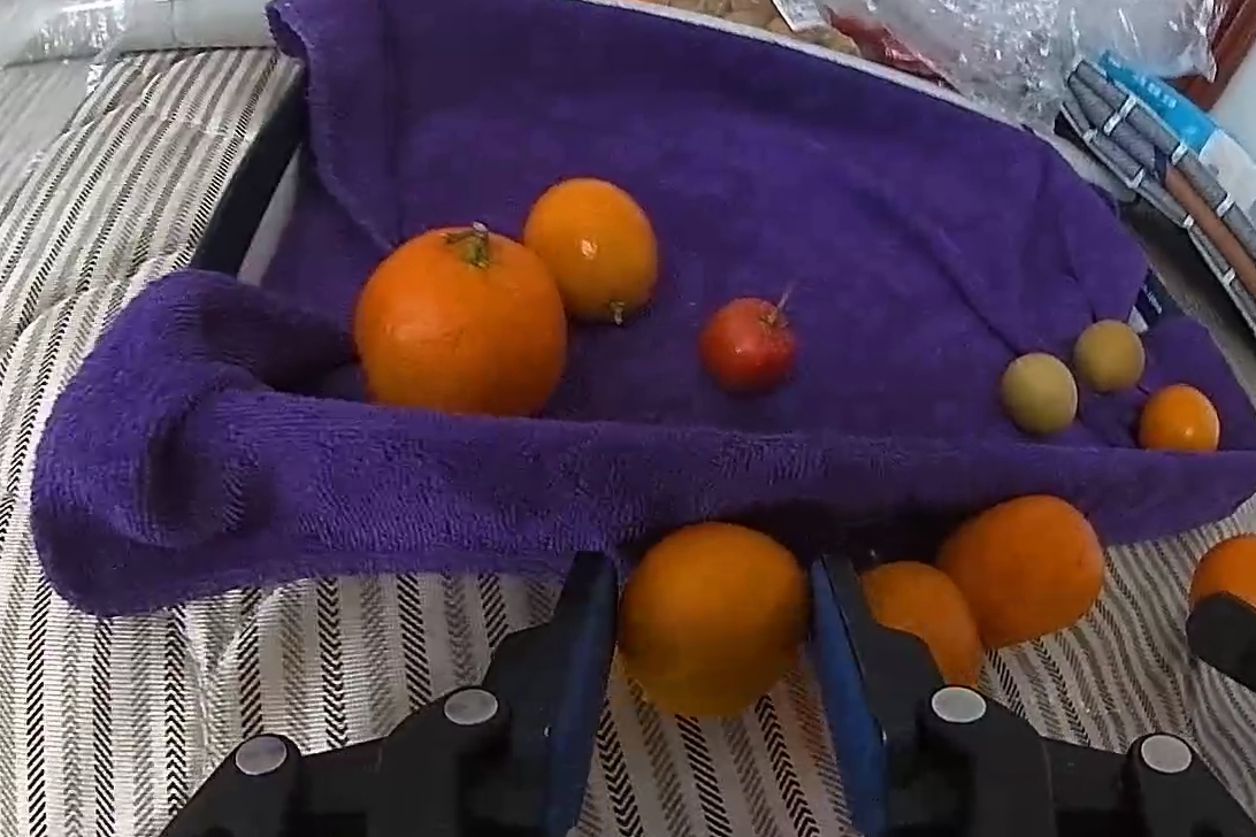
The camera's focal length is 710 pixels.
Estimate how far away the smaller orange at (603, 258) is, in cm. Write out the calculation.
Actual size ≈ 3.6 cm
Opposite edges: (554, 185), (638, 309)
Size in pixels = √((638 - 554)² + (309 - 185)²) = 150 px
Depth = focal length × actual size / size in pixels = 710 × 3.6 / 150 = 17.0 cm
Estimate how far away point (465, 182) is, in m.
0.194
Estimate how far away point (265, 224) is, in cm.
14.4
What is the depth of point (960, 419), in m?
0.198
